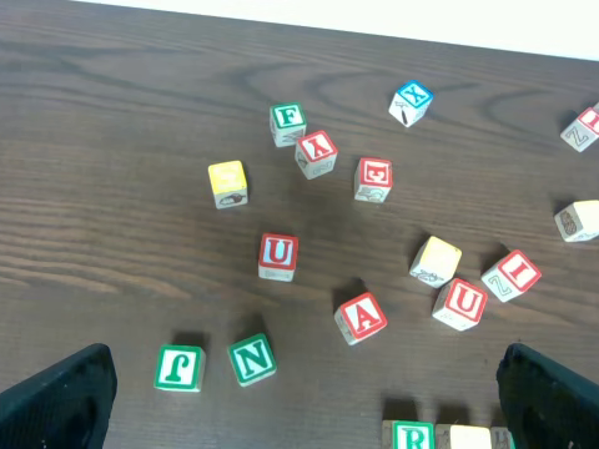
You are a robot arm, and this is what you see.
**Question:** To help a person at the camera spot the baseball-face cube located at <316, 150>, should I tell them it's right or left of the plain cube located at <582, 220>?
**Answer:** left

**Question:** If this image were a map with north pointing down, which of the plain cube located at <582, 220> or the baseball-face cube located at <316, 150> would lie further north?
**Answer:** the plain cube

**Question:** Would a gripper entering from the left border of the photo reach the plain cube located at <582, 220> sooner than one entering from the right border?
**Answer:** no

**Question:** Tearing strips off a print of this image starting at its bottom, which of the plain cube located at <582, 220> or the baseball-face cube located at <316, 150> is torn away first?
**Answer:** the plain cube

